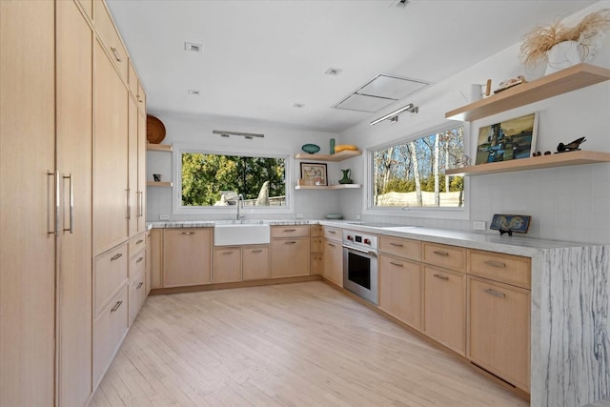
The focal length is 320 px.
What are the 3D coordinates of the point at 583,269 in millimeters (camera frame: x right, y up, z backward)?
(1622, -383, -1841)

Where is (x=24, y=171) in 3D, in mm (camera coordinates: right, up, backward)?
(-952, 110, -1073)

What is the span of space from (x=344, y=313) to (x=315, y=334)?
2.11 feet

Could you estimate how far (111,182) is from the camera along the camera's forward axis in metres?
2.14

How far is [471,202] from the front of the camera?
2902 mm

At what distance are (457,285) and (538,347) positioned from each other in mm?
656

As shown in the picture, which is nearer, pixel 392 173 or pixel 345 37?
pixel 345 37

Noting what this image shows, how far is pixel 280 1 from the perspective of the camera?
203 centimetres

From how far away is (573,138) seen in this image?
2143 millimetres

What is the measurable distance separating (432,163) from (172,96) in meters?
3.15

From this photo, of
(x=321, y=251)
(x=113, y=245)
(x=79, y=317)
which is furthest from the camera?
(x=321, y=251)

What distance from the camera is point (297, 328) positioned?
118 inches

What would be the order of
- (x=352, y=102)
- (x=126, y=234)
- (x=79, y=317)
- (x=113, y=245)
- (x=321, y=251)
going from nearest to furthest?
(x=79, y=317), (x=113, y=245), (x=126, y=234), (x=352, y=102), (x=321, y=251)

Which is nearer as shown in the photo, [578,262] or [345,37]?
[578,262]

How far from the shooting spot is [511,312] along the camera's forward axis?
75.6 inches

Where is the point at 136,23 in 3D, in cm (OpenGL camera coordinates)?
(-121, 130, -228)

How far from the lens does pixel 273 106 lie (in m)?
4.17

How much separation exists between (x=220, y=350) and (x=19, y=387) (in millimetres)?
1626

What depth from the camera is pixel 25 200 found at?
1085mm

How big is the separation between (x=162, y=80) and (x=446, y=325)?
3.53 m

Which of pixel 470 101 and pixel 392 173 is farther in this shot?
pixel 392 173

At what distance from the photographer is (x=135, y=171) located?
3004 mm

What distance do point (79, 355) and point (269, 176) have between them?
3905 millimetres
